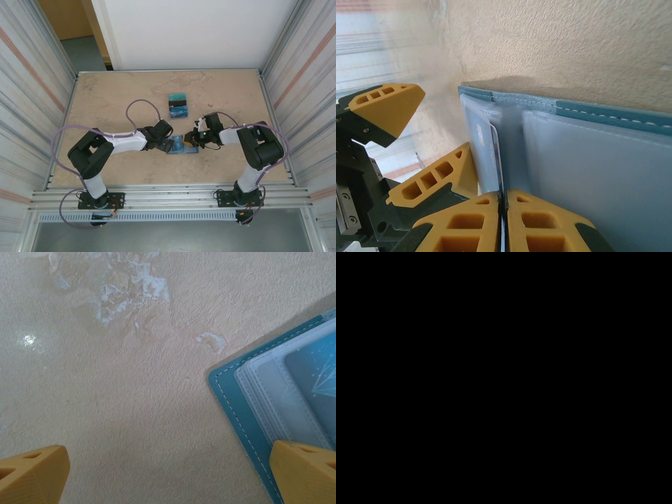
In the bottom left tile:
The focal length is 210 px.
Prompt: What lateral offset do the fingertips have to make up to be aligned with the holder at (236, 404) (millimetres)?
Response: right: 31 mm

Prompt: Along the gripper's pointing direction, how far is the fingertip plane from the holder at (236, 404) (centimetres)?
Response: 1.0 cm

